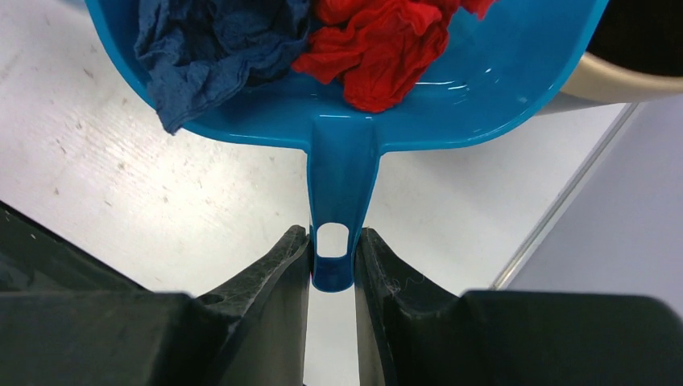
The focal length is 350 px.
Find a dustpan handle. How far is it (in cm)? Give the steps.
Pixel: (342, 154)
Edges: (310, 200), (367, 208)
Apparent size = √((367 - 310)² + (208 - 200)²) = 58 px
Physical size ≈ 1.9 cm
Depth = focal length × physical size / apparent size = 350 × 1.9 / 58 = 11.5 cm
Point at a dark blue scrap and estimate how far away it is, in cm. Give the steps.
Pixel: (217, 46)
Edges: (142, 66), (289, 66)
Apparent size = 289 - 142 = 147 px
Physical size ≈ 3.4 cm
Depth = focal length × physical size / apparent size = 350 × 3.4 / 147 = 8.1 cm
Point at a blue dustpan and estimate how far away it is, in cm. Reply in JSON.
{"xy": [498, 74], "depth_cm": 10.3}
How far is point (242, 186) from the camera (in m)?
0.381
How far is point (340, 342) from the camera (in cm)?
41.9
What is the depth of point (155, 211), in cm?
37.2
